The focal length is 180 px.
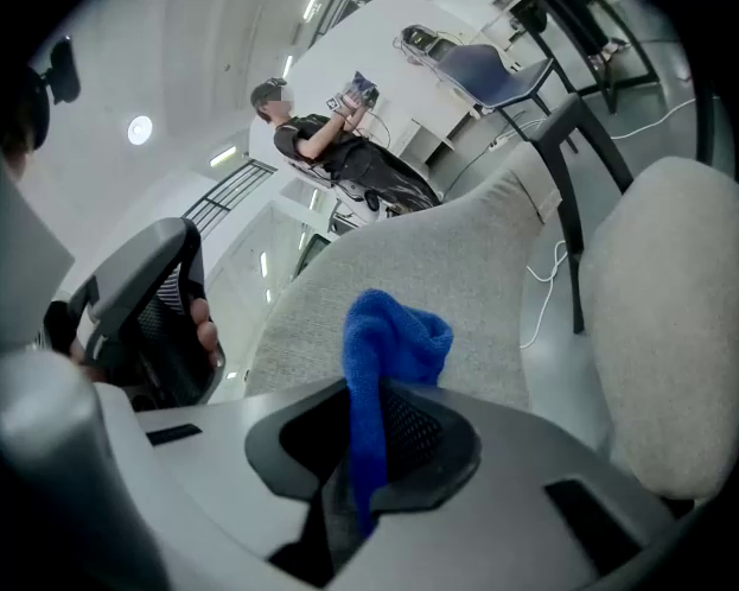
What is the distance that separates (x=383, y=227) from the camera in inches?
7.26

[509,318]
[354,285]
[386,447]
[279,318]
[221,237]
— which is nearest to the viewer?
[386,447]

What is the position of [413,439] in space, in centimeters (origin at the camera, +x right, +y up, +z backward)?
(2.0, -6.7, -6.9)

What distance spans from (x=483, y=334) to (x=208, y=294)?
3740mm

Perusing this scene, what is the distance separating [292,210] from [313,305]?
3.794 m

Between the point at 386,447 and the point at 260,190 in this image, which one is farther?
the point at 260,190

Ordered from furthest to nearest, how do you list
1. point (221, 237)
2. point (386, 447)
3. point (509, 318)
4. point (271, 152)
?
point (271, 152)
point (221, 237)
point (509, 318)
point (386, 447)

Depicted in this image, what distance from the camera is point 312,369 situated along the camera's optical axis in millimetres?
123

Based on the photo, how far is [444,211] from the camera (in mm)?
191

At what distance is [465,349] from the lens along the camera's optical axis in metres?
0.160

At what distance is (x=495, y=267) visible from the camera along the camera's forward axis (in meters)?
0.195

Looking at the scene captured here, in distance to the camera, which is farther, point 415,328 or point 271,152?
point 271,152

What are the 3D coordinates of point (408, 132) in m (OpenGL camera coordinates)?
(0.547, 2.302, -1.959)

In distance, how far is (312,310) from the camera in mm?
144

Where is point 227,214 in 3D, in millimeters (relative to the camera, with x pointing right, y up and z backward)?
(-2634, 1481, -2628)

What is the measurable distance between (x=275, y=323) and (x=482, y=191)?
0.891ft

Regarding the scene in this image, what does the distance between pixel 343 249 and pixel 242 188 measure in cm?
435.1

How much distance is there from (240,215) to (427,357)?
3725 millimetres

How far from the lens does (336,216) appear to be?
2697 millimetres

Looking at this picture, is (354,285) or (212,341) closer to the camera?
(212,341)

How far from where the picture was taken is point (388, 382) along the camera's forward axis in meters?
0.096

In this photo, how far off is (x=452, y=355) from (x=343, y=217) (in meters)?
2.881

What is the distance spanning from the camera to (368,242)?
17.7 cm
